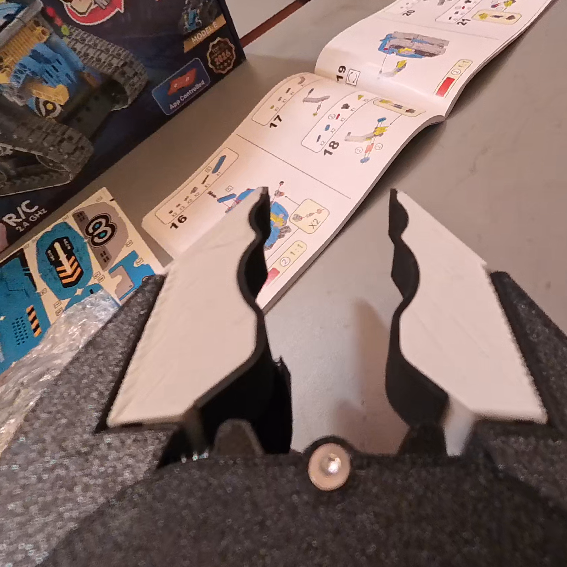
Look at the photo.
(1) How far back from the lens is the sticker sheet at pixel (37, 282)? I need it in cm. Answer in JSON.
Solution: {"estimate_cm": 28.1}
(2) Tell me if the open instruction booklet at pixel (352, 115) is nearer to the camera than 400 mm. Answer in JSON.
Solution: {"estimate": true}
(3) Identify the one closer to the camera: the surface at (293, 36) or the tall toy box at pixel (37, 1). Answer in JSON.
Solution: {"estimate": "tall toy box at pixel (37, 1)"}
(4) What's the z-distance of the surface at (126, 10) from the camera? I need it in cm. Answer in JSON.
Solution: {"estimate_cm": 25.5}
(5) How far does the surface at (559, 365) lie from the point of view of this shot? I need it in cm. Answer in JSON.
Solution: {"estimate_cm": 6.6}
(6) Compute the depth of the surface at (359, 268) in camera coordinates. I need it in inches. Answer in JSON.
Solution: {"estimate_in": 7.7}
